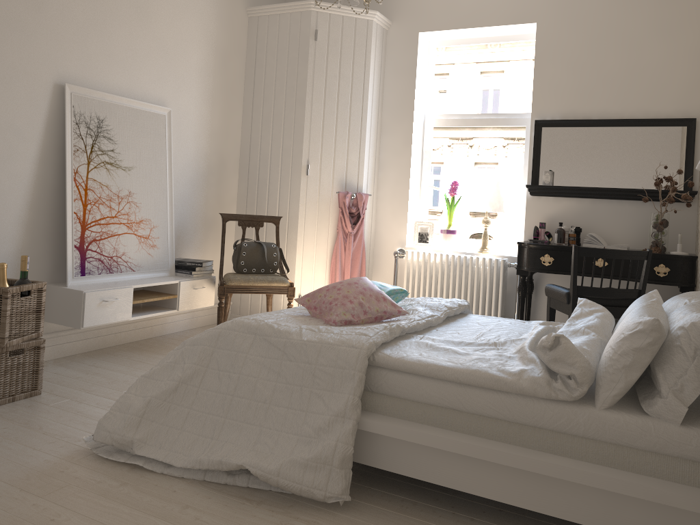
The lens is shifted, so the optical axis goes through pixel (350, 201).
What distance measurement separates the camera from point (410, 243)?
5079 millimetres

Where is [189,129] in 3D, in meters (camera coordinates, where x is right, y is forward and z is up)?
(-1.18, 4.45, 0.53)

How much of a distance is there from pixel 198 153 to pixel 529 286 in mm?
2661

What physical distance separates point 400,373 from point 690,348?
90 centimetres

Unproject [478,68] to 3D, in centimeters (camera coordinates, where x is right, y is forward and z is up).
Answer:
(108, 506, 112)

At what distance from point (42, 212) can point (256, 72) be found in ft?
7.00

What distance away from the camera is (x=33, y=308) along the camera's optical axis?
116 inches

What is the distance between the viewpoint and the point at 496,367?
6.60 ft

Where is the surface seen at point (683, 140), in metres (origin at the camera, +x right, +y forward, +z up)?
(2.27, 4.10, 0.42)

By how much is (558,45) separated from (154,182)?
10.1 feet

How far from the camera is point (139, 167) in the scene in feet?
12.9

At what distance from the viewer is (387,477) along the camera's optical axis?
2.24 metres

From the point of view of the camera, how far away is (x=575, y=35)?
4447 millimetres

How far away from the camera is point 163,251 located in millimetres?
4093

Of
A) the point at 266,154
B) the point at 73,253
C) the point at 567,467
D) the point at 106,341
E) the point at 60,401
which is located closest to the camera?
the point at 567,467

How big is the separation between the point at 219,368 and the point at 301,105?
2778 mm

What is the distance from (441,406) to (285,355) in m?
0.60

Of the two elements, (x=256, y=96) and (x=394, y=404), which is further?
(x=256, y=96)

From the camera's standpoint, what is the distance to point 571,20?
4.46 meters

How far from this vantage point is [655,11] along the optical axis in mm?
4209

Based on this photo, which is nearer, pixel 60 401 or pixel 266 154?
pixel 60 401

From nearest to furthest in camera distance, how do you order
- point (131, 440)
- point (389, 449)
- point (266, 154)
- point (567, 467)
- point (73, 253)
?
point (567, 467) < point (389, 449) < point (131, 440) < point (73, 253) < point (266, 154)

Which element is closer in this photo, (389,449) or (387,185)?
(389,449)
